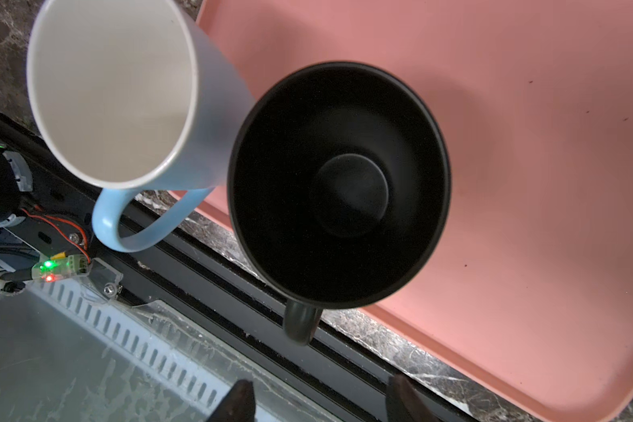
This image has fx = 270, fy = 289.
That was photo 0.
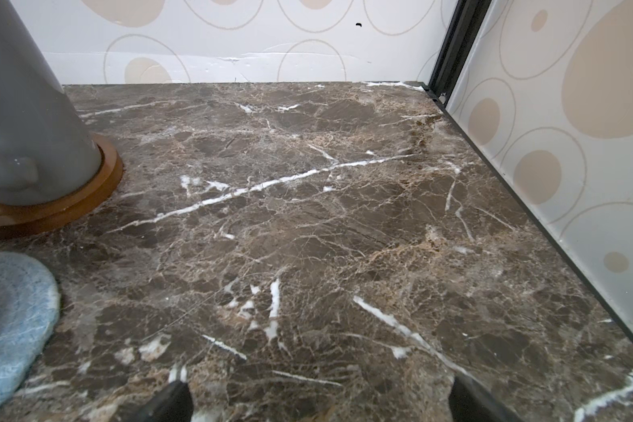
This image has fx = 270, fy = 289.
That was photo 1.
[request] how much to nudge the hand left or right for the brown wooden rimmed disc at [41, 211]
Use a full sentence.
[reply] The lateral offset of the brown wooden rimmed disc at [41, 211] from the gripper fingertips is 0.198 m to the left.
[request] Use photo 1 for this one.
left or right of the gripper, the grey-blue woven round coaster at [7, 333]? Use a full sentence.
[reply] The grey-blue woven round coaster at [7, 333] lies to the gripper's left.
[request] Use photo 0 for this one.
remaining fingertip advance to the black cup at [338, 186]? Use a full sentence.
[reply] Counting only the direction the gripper points, the black cup at [338, 186] is ahead of the jaw tips by 0.131 m.
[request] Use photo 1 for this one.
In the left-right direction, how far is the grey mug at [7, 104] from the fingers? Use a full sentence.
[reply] The side offset from the fingertips to the grey mug at [7, 104] works out to 0.179 m to the left.
